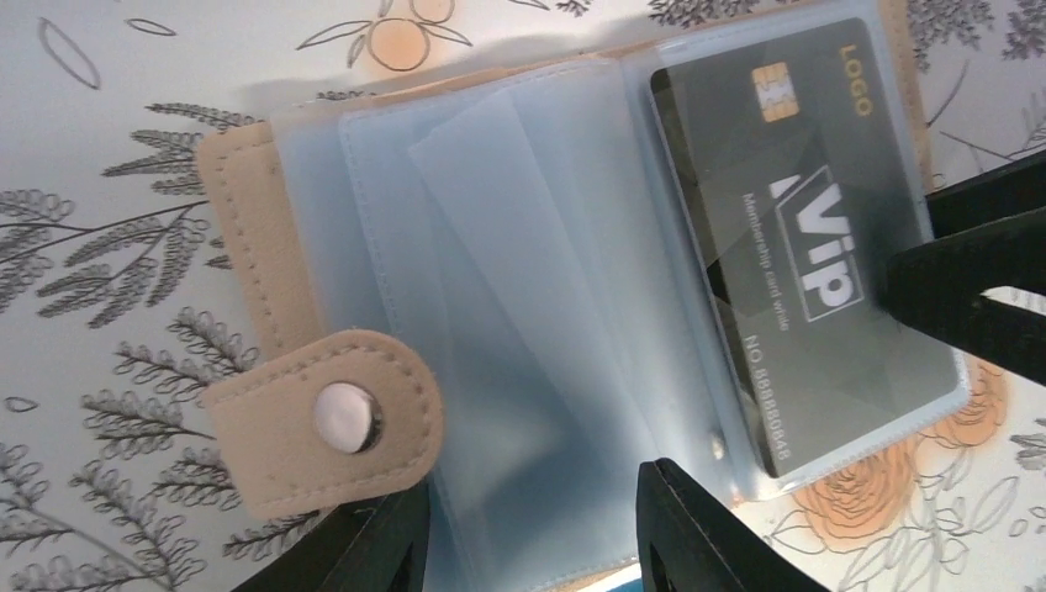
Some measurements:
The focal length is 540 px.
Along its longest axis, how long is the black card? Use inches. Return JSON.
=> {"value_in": 3.4}
